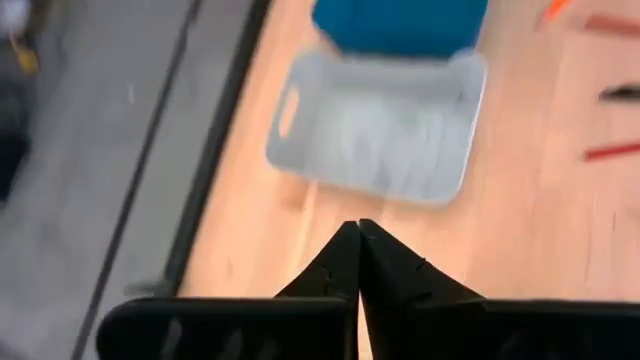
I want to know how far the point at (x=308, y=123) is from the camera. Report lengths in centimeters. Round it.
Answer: 40 centimeters
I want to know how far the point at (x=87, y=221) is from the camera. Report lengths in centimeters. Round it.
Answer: 175 centimeters
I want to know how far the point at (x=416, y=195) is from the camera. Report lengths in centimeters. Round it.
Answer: 35 centimeters
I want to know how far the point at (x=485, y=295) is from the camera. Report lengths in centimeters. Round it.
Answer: 30 centimeters
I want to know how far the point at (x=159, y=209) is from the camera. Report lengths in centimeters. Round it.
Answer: 159 centimeters
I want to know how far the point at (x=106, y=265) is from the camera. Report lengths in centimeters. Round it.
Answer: 163 centimeters
